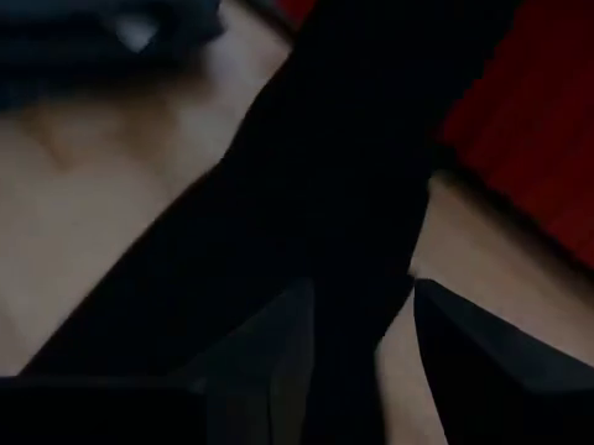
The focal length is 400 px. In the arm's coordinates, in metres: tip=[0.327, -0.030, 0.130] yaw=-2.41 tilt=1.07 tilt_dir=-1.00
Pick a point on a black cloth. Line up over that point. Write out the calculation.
Black cloth: pixel (350, 186)
Where the gripper would land: (268, 421)
Gap right in the picture ≈ 0.043 m
Gap up in the picture ≈ 0.168 m
Picture right, in the arm's axes = (cos(yaw), sin(yaw)) = (cos(-2.41), sin(-2.41)) = (-0.744, -0.668)
Picture up, in the arm's axes = (-sin(yaw), cos(yaw)) = (0.668, -0.744)
Move = gap right × picture right + gap up × picture up = 0.043 × (-0.744, -0.668) + 0.168 × (0.668, -0.744) = (0.080, -0.154) m
Target = tip + move = (0.327, -0.030) + (0.080, -0.154) = (0.407, -0.184) m
Length of the move = √(0.080² + (-0.154)²) = 0.174 m
Lined up before the move (within 0.02 m)? 0.174 ≥ 0.02, so no
